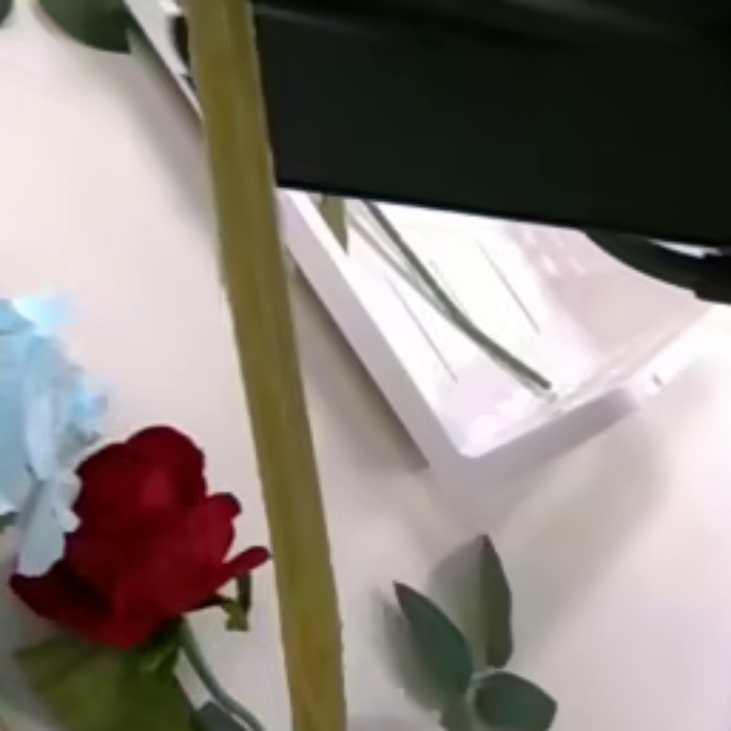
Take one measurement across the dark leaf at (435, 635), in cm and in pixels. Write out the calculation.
Actual span ≈ 5.2 cm
Endpoints: (412, 589), (464, 693)
Span in pixels = √((464 − 412)² + (693 − 589)²) = 116 px
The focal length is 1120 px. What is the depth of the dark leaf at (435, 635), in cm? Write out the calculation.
Distance from the camera = focal length × actual span / span in pixels = 1120 × 5.2 / 116 = 50.2 cm
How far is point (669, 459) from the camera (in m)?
0.755
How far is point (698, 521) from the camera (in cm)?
73.5
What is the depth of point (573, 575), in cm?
62.1
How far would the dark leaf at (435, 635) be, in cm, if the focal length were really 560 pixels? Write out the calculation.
Distance from the camera = focal length × actual span / span in pixels = 560 × 5.2 / 116 = 25.1 cm
